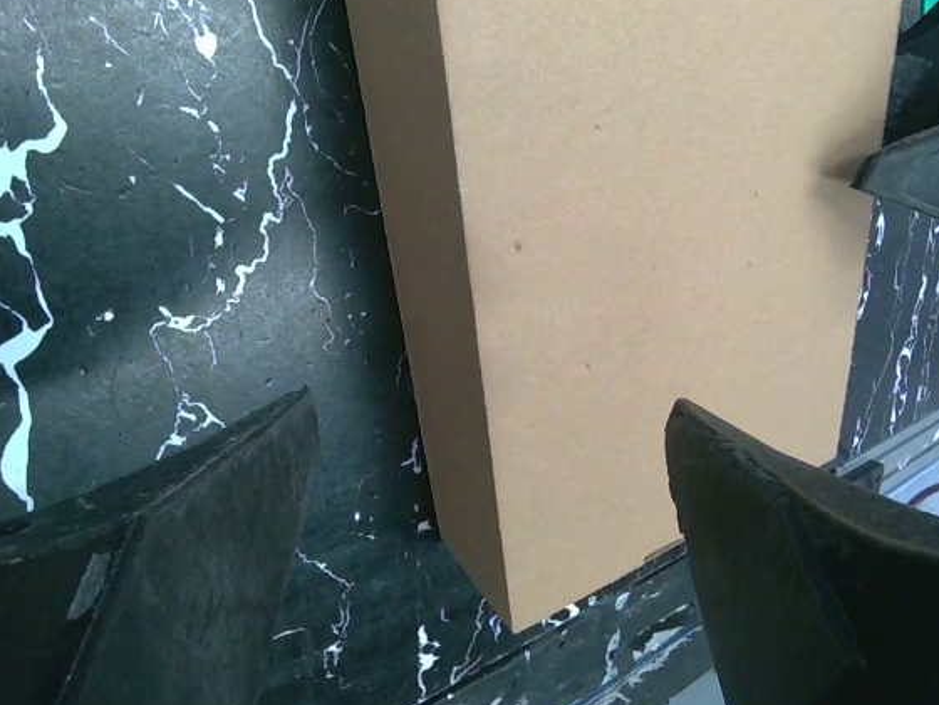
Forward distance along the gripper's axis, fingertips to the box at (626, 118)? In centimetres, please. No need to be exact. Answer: 9 centimetres
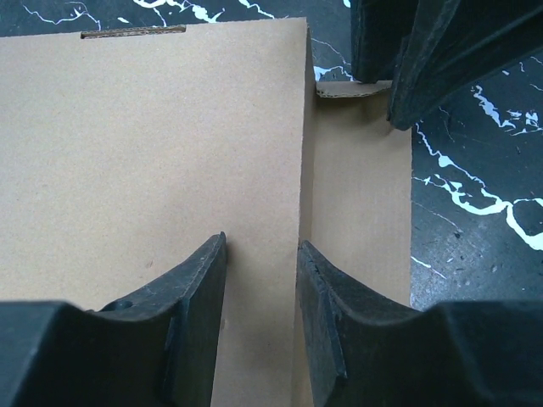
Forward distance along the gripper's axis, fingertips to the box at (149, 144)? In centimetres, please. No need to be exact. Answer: 4 centimetres
